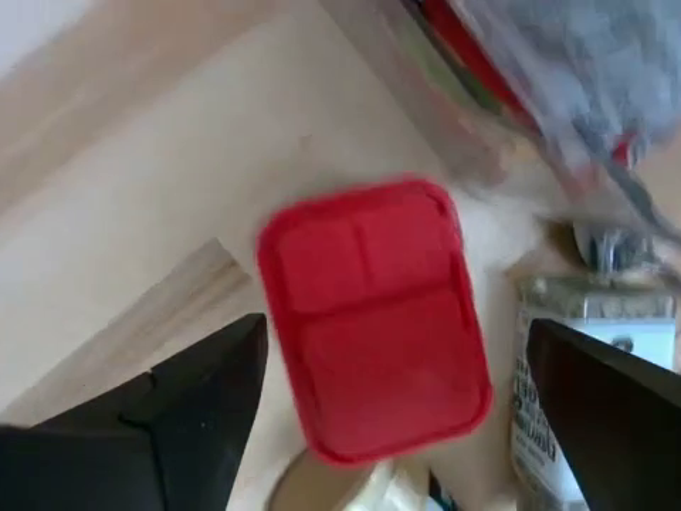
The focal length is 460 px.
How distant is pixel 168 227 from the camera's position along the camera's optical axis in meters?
0.179

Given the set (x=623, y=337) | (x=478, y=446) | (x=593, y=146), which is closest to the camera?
(x=593, y=146)

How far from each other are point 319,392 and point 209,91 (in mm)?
124

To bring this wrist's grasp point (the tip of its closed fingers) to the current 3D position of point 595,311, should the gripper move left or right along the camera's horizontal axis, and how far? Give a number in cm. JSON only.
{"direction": "right", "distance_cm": 7.4}

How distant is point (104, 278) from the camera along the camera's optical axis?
179 mm

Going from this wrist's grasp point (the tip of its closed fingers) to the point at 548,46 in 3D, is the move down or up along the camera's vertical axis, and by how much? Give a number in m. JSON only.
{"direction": "up", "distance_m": 0.059}

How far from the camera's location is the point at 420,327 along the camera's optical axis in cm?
10.7

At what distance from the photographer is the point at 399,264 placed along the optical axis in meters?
0.106

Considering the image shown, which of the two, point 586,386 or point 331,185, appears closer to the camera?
point 586,386

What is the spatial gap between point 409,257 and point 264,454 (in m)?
0.127

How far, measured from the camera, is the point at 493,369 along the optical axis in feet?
0.647

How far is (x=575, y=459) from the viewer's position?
8.5 cm

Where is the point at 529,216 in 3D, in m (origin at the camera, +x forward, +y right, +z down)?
(0.192, 0.081, -0.017)

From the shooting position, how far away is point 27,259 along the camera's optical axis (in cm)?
17.5

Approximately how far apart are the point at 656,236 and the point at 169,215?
8.11 inches

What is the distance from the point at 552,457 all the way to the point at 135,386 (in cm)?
15.2

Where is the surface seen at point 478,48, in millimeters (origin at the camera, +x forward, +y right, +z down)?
(92, 28, -42)

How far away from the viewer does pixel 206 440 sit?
7.5 centimetres

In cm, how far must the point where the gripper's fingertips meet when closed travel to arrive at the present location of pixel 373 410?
1.9

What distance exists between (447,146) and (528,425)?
4.56 inches

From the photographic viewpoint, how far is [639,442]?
0.068 metres

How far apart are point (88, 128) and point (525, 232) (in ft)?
0.580

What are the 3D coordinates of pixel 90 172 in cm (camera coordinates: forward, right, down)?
(17.4, -9.3, -3.1)

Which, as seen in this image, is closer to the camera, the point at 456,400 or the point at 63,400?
the point at 456,400

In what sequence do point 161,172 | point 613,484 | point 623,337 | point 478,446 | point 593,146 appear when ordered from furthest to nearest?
point 478,446 > point 161,172 > point 623,337 > point 593,146 > point 613,484

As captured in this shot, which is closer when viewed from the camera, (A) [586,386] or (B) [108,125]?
(A) [586,386]

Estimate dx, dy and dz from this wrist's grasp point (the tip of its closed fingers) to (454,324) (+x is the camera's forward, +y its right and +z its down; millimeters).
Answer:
(0, 12, -3)
